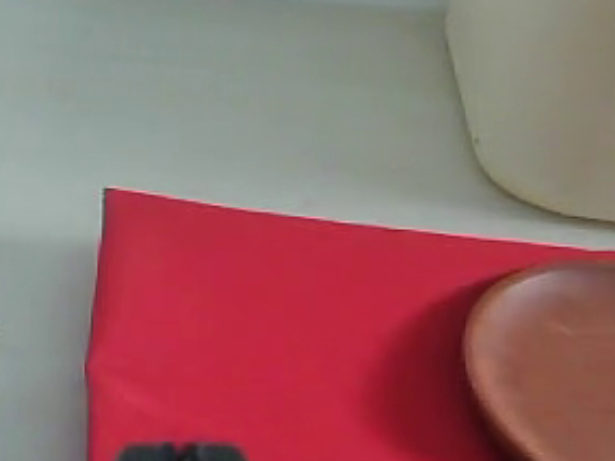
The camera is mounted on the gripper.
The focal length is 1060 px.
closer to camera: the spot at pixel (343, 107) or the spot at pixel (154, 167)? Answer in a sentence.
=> The spot at pixel (154, 167) sits closer.
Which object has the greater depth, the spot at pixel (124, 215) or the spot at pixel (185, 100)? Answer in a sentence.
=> I think the spot at pixel (185, 100).
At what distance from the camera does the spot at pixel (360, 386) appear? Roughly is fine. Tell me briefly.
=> 38cm, roughly.
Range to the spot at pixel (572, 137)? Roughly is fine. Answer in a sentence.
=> It's roughly 49cm from the lens.
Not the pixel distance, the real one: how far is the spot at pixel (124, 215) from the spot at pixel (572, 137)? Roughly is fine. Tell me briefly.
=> Close to 20cm.
